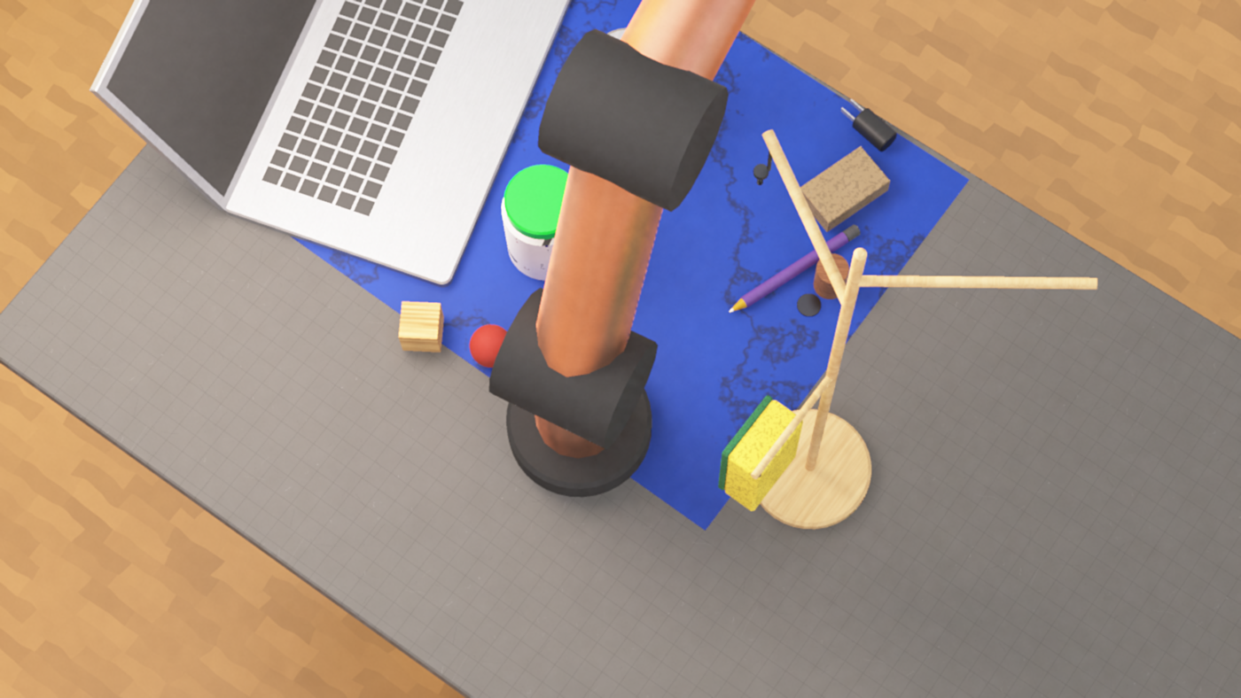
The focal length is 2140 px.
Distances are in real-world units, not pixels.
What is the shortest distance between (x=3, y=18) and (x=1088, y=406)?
1.837 meters

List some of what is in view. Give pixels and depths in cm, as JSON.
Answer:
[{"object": "marker", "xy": [794, 269], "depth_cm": 200.5}, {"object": "jar", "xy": [533, 217], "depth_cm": 192.0}]

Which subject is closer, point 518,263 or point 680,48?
point 680,48

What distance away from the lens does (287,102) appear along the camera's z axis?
81.56 inches

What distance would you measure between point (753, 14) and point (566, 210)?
59.81 inches

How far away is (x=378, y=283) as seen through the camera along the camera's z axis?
6.622 feet

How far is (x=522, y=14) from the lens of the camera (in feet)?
6.892

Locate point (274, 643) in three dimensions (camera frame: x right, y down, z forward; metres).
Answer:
(-0.452, 0.384, 2.797)

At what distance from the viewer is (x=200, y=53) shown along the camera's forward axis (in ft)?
6.461

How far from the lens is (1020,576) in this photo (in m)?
1.914

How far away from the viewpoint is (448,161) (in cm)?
204.8

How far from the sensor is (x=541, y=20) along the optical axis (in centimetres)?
209.8

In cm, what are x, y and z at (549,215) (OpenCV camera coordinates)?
(-6.4, -11.9, 192.0)

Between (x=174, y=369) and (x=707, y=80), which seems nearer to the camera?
(x=707, y=80)

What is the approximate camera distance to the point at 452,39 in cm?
209.3

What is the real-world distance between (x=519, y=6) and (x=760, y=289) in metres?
0.377

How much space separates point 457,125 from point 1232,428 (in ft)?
2.552

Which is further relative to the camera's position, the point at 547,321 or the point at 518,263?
the point at 518,263
